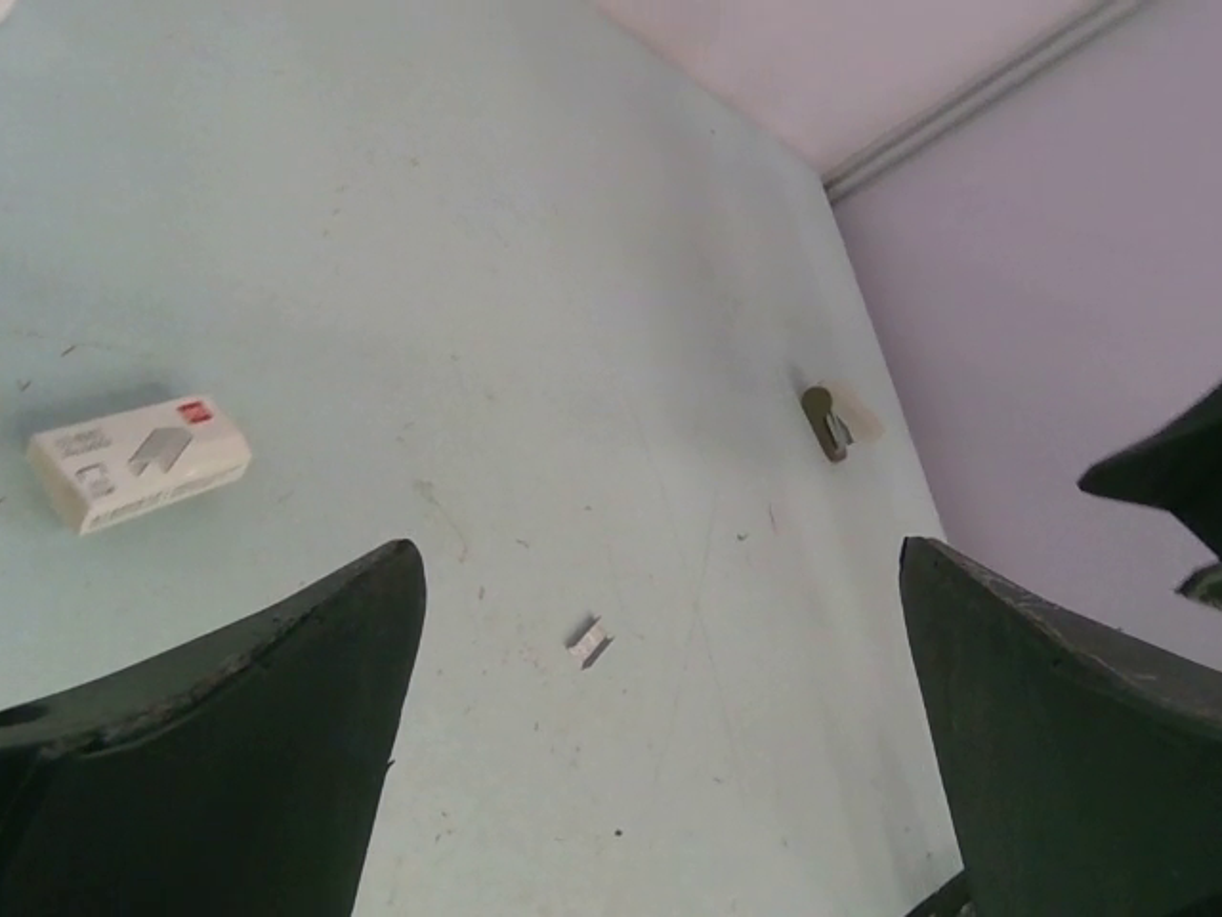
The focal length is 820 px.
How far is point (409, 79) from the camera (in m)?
0.456
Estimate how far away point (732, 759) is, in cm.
44.5
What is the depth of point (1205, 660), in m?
0.722
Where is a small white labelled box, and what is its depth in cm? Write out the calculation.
Position in the image: (132, 459)
Endpoints: (125, 413), (158, 507)
Apparent size = √((158 − 125)² + (507 − 413)²) = 100 px
Actual size ≈ 3.2 cm
Distance = focal length × actual size / apparent size = 820 × 3.2 / 100 = 26.2 cm
